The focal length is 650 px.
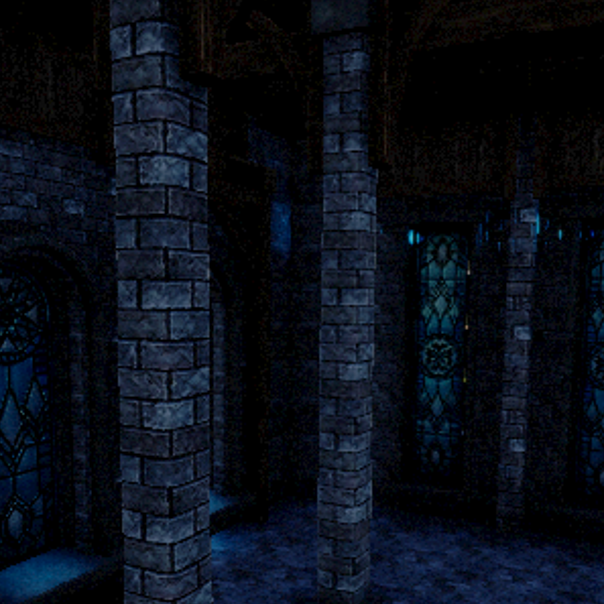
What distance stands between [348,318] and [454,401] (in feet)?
18.2

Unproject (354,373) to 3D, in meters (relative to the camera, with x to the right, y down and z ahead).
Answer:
(0.60, 0.81, 7.10)

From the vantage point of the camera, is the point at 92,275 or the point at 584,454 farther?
the point at 584,454

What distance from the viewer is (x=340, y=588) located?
23.5 feet

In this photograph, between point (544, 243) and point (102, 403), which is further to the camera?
point (544, 243)

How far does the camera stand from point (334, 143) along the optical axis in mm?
7225

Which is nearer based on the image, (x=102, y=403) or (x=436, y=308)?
(x=102, y=403)

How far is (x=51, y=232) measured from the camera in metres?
8.24

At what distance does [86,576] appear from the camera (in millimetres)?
8055

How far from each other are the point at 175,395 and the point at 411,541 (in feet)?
24.4

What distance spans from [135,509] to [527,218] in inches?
332

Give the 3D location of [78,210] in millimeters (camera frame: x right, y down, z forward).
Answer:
(-2763, -1088, 8594)

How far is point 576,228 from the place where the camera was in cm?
1053

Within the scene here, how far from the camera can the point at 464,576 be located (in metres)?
9.09

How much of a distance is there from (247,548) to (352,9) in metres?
7.86

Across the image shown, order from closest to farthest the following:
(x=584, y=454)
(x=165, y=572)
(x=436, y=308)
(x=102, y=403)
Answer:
(x=165, y=572)
(x=102, y=403)
(x=584, y=454)
(x=436, y=308)

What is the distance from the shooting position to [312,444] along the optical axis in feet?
42.2

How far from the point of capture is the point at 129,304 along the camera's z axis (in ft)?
15.0

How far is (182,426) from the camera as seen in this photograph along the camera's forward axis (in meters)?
4.52

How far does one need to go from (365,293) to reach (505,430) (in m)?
5.20

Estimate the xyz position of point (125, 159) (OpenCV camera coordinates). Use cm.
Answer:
(-116, -92, 460)

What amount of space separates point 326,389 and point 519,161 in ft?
19.4

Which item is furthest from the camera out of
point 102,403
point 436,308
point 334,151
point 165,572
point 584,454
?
point 436,308
